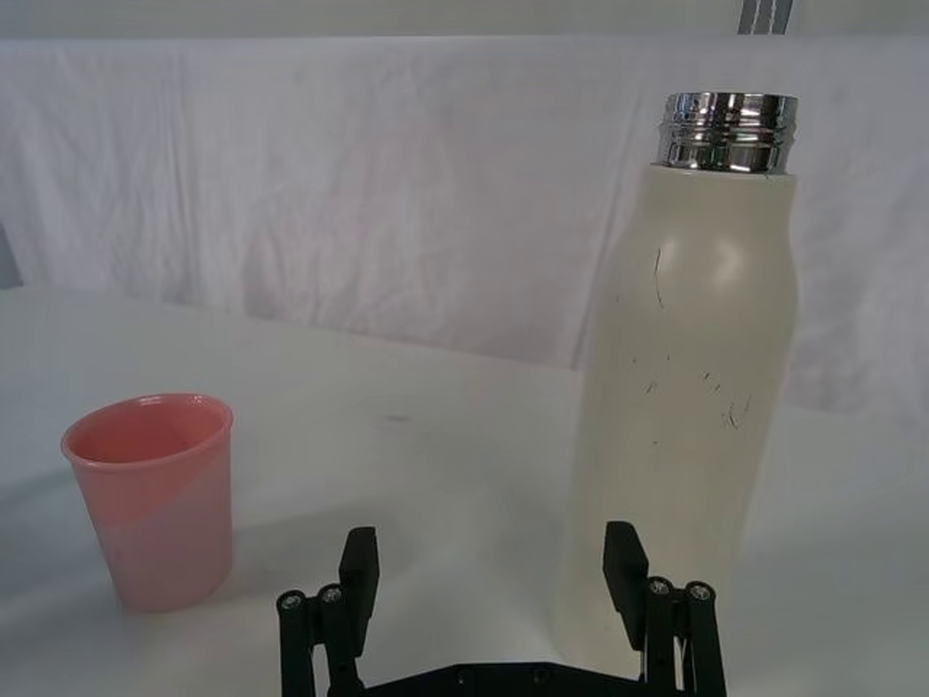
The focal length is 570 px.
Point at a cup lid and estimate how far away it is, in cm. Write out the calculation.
Pixel: (729, 134)
Opposite edges: (661, 127), (793, 135)
Span in the image = sqrt((793 - 661)**2 + (135 - 127)**2) = 132 px
True span ~ 3.8 cm
Distance = focal length * true span / span in the image = 570 * 3.8 / 132 = 16.4 cm
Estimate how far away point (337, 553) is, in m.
0.303
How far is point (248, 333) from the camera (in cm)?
62.2
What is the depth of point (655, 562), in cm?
20.4
